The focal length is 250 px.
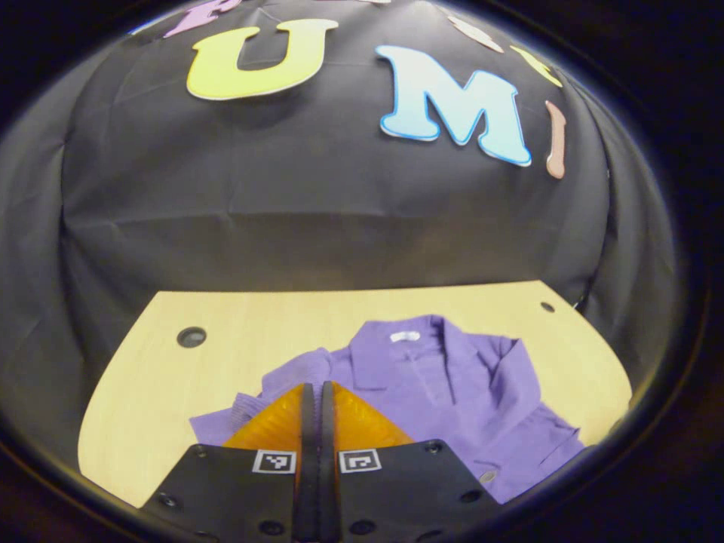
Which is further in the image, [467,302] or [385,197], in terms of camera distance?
[467,302]

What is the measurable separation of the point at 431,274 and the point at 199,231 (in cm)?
52.9

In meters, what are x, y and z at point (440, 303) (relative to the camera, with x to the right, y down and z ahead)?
(0.179, 0.079, 0.518)

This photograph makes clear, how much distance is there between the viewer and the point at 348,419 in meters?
0.09

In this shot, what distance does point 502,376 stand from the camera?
29.0 centimetres

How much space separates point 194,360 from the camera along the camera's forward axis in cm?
29.6

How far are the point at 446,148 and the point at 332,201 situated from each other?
27.0 centimetres

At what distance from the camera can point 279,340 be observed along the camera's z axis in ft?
1.20

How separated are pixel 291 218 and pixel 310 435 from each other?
42.2cm

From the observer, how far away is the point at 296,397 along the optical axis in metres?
0.11

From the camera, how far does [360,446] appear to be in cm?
7.3

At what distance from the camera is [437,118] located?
1.244 feet

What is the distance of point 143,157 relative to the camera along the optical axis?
0.985 ft

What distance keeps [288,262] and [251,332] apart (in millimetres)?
180

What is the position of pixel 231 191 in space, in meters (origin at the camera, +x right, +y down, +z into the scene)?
(-0.242, -0.178, 0.387)

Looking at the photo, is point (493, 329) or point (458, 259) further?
point (458, 259)

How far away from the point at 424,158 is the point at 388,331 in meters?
0.37

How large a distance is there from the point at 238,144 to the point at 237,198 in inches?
4.90

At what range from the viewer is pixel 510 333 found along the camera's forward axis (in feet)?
1.43

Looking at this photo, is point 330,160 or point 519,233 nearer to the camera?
point 330,160

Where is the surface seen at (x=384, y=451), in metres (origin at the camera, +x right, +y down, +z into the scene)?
(0.013, 0.074, 0.065)
